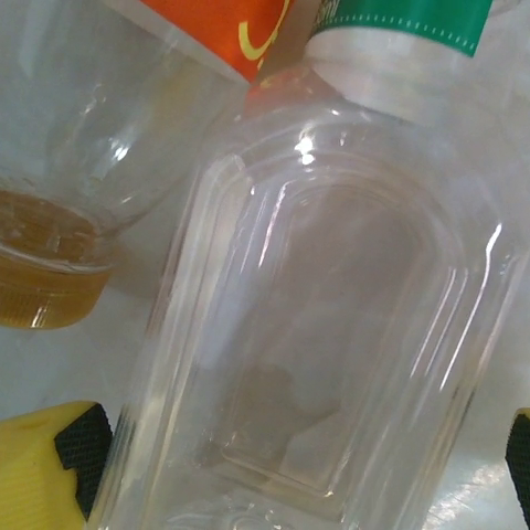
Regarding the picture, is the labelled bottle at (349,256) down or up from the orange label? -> Down.
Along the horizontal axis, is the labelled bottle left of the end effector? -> No.
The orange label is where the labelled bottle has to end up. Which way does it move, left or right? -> Left.
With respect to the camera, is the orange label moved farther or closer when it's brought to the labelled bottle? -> Farther.
